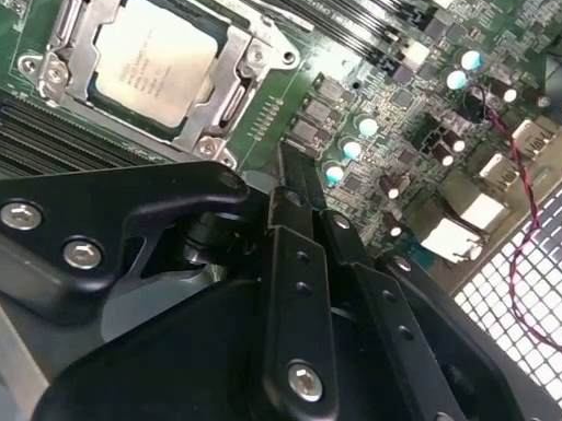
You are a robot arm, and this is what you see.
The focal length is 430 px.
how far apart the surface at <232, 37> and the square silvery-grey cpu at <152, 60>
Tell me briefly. Roughly 1.3 inches.
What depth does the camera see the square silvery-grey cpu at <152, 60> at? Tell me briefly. Roughly 6.8 inches.
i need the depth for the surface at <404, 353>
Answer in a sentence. I'd say 3.1 inches.
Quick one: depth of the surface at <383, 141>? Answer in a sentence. It's about 8.1 inches away.
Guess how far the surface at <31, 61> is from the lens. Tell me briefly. Around 6.9 inches.
